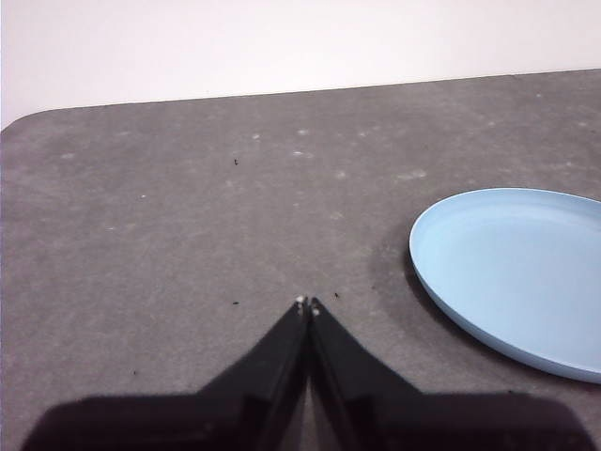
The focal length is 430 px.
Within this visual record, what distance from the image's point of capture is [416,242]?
32.8 cm

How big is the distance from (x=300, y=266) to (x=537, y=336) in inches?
6.68

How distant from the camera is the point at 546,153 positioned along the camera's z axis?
0.507 meters

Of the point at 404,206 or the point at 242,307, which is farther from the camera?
the point at 404,206

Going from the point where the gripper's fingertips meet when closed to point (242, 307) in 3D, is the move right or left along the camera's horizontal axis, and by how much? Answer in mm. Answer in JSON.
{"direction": "left", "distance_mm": 46}

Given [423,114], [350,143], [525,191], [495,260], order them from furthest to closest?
[423,114], [350,143], [525,191], [495,260]

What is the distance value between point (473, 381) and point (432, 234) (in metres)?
0.129

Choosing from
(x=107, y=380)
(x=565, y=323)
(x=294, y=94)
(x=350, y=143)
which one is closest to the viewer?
(x=107, y=380)

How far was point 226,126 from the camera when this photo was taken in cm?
61.4

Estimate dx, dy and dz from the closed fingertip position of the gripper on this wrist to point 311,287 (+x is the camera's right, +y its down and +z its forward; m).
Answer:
(0.003, 0.019, 0.184)

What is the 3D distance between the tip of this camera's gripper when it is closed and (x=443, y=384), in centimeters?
15.0

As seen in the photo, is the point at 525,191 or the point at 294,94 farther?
the point at 294,94

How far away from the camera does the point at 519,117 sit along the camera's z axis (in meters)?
0.607

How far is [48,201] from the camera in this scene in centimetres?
43.7

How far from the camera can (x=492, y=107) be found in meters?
0.649

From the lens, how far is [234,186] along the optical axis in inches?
17.96

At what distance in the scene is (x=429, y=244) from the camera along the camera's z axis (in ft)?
1.111

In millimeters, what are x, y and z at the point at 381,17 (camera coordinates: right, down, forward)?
(122, -345, 708)

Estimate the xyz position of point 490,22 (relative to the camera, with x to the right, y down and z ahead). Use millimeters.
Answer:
(316, -353, 741)

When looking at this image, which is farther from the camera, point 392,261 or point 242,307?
point 392,261

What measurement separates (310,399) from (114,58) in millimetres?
645

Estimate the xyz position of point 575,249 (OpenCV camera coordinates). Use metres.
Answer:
(0.211, 0.018, 0.338)

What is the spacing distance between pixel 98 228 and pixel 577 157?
52.0cm

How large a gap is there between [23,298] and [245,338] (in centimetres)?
17.3

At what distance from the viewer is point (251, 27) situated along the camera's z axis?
2.244 ft

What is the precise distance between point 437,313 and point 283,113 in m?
0.450

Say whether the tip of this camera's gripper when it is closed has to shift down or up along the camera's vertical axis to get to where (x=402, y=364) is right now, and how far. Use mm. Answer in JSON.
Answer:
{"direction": "down", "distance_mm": 56}
